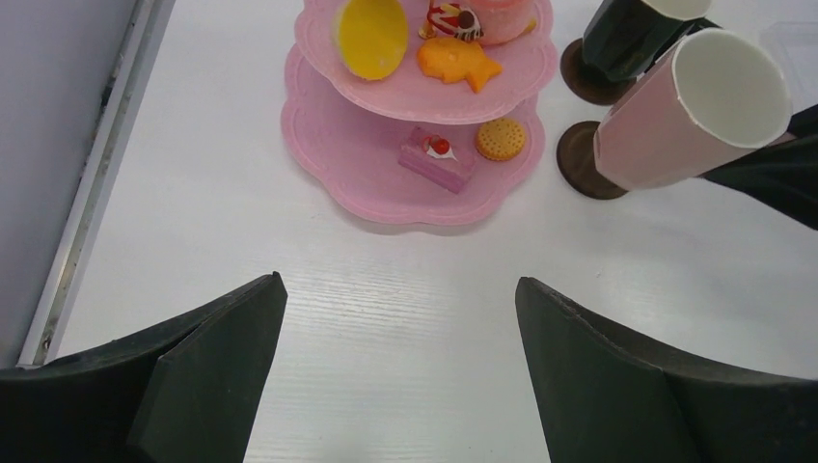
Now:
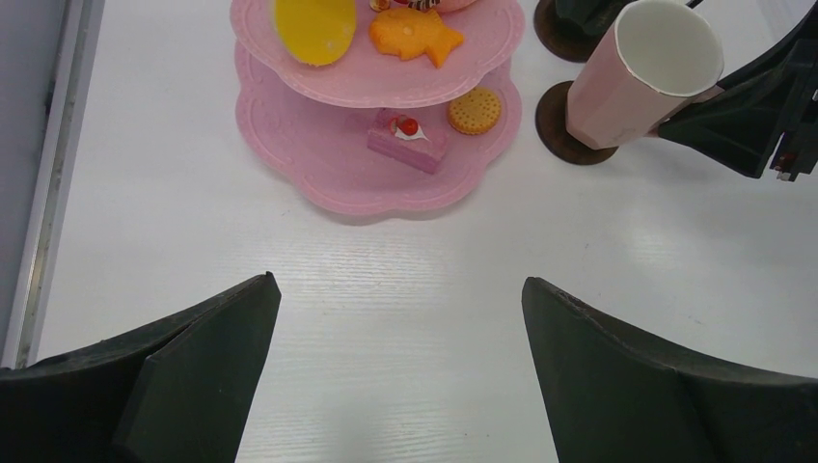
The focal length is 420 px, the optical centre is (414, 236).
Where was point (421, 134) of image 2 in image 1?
[451, 154]
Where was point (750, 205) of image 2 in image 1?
[757, 253]
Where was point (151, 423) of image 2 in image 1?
on the gripper
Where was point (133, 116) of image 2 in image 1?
[184, 113]
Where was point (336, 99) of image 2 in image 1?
[383, 110]
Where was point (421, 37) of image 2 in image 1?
[463, 64]
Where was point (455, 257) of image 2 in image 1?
[472, 273]
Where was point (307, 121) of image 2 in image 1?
[344, 133]
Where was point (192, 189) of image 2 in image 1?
[230, 185]
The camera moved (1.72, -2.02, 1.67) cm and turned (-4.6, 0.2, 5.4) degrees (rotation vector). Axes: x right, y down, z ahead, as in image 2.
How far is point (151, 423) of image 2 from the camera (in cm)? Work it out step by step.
Same point in image 1: it moves with the camera, so can't triangulate
Estimated depth ≈ 7.7 cm
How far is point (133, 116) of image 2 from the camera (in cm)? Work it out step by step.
Same point in image 1: (184, 113)
Lens distortion: small
With the camera's turn undone = (184, 113) rotated by (4.6, -0.2, -5.4) degrees = (164, 98)
Disparity in x = 164 − 133 = 31 px
Pixels from centre = 164 − 414 = -250 px
Depth = (focal length × move right − pixels from centre × move ahead) / disparity = (420 × 1.72 − (-250) × 1.67) / 31 = (722.4 − (-417.5)) / 31 = 1139.9 / 31 = 36.8 cm
